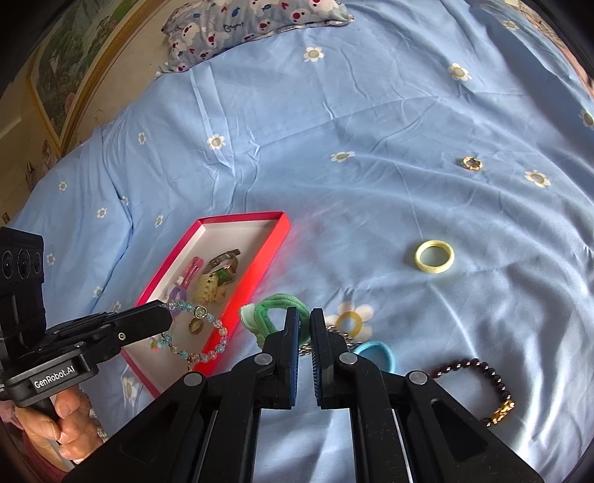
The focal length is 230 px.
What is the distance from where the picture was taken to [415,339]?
0.149 meters

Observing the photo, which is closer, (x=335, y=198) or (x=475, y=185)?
(x=475, y=185)

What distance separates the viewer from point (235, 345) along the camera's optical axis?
215 millimetres

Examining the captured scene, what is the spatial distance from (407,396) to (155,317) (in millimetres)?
149

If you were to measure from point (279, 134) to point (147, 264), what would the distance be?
449mm

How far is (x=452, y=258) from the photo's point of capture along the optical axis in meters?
0.171

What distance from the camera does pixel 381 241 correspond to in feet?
0.749

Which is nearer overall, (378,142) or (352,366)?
(352,366)

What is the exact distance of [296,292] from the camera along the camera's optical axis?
0.235m

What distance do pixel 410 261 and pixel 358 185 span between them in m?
0.149

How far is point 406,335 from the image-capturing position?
15.5 centimetres

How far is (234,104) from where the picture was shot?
0.463 m

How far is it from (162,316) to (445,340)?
20.3cm

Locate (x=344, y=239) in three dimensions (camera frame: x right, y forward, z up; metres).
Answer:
(0.048, 0.254, 0.018)

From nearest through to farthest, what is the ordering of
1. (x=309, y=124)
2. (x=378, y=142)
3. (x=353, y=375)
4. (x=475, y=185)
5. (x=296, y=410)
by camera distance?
(x=353, y=375) < (x=296, y=410) < (x=475, y=185) < (x=378, y=142) < (x=309, y=124)

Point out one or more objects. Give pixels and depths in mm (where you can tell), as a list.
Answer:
- green band (275, 312)
- dark bracelet (479, 366)
- red box (275, 238): 291 mm
- sheet (334, 123): 414 mm
- yellow ring (434, 256)
- dangling bead bracelet (201, 336)

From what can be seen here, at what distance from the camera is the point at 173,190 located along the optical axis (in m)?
0.589

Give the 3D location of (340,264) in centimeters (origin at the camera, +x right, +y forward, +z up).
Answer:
(4.0, 23.4, -1.0)
